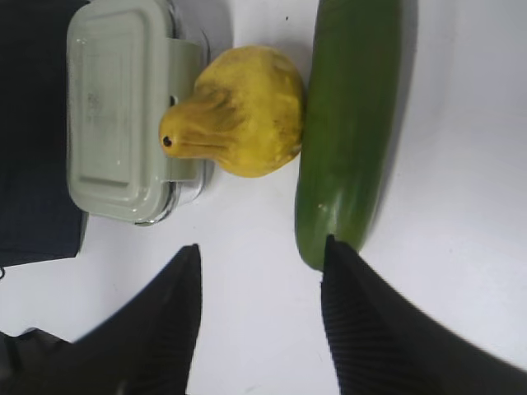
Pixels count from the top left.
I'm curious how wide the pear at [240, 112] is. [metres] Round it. Approx. 0.06 m.
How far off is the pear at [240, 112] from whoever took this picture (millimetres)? Approx. 203 mm.
